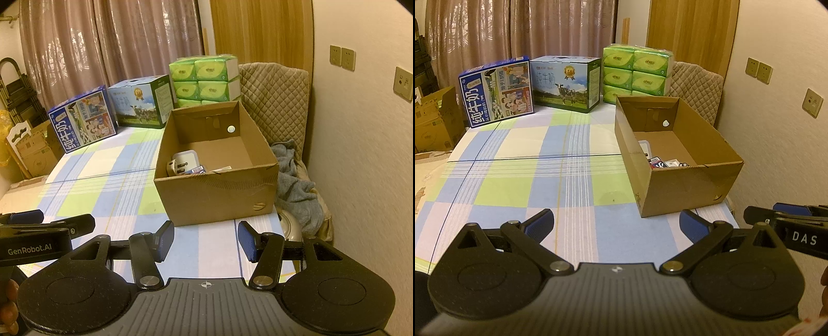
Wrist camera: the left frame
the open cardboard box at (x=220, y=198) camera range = 350 millimetres
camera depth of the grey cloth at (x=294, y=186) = 783 millimetres
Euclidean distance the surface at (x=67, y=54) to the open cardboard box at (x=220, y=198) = 2008 millimetres
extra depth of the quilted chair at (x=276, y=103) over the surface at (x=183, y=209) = 477 millimetres
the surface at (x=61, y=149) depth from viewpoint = 1222 millimetres
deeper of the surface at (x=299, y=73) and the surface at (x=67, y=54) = the surface at (x=67, y=54)
